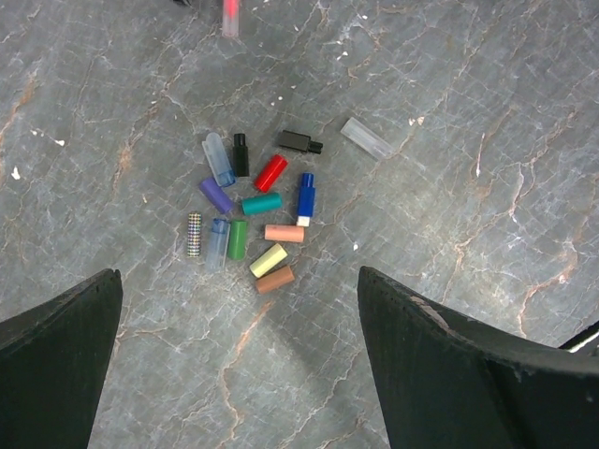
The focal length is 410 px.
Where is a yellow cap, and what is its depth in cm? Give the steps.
Position in the image: (273, 256)
Endpoints: (253, 273), (282, 248)
Span in the image = √((282 − 253)² + (273 − 248)²) = 38 px
Actual span ≈ 3.0 cm
Depth = focal length × actual span ÷ span in the image = 410 × 3.0 ÷ 38 = 32.4 cm
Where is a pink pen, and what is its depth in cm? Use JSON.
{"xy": [229, 27], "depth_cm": 31.9}
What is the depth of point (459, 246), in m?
0.32
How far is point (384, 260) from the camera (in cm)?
32.2
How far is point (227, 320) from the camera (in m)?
0.33
